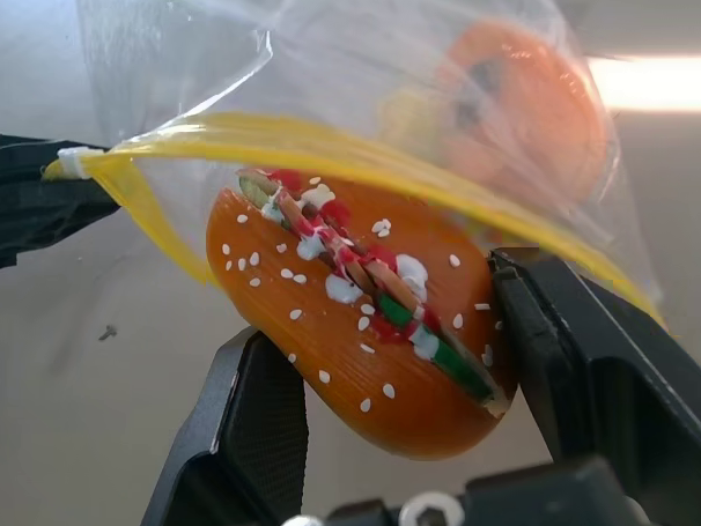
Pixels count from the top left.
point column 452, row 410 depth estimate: 0.07 m
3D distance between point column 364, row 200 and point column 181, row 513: 0.06 m
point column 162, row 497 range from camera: 0.06 m
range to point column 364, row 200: 0.08 m
